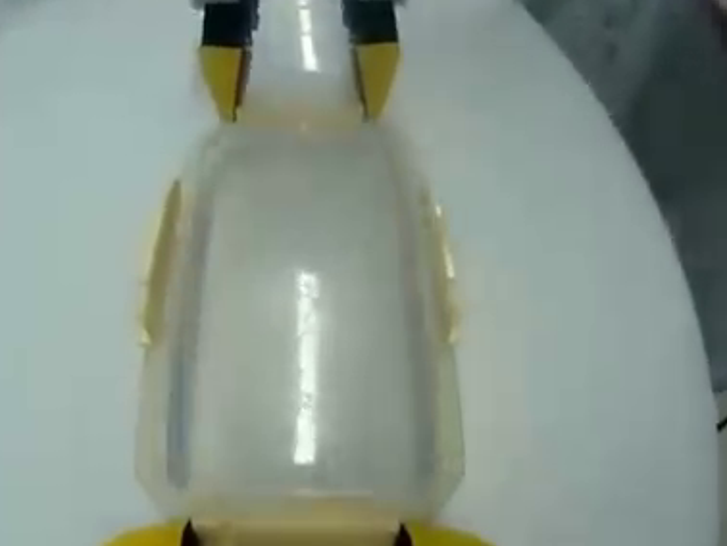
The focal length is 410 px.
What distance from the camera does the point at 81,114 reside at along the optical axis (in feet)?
0.774

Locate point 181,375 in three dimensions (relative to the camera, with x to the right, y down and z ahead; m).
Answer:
(-0.064, 0.036, 0.131)

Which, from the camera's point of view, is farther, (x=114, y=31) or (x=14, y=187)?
(x=114, y=31)

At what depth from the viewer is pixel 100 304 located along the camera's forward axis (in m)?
0.169

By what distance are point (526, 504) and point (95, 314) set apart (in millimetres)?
220

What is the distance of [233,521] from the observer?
10.1 cm

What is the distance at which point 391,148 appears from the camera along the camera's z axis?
0.227m

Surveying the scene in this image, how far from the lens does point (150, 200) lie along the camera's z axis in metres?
0.199

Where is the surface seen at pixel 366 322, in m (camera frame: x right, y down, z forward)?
(0.001, 0.018, 0.149)

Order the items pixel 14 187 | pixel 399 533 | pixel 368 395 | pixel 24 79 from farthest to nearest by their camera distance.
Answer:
pixel 24 79 > pixel 14 187 > pixel 368 395 > pixel 399 533

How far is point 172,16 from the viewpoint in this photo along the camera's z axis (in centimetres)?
30.8

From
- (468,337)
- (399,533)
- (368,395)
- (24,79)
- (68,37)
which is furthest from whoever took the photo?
(68,37)

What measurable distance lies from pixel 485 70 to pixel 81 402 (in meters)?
0.343

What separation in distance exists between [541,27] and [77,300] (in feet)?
1.546

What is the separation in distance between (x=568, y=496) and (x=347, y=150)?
193mm

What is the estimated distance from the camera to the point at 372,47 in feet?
0.588

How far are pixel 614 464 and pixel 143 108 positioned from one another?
0.352 m

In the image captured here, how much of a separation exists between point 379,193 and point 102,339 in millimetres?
146

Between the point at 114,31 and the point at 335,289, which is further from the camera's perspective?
the point at 114,31

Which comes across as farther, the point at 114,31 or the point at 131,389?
the point at 114,31

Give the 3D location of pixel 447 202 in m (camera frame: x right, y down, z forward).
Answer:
(0.045, -0.038, 0.213)

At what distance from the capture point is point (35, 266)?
0.176m

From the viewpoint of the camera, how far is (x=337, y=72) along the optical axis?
10.23 inches
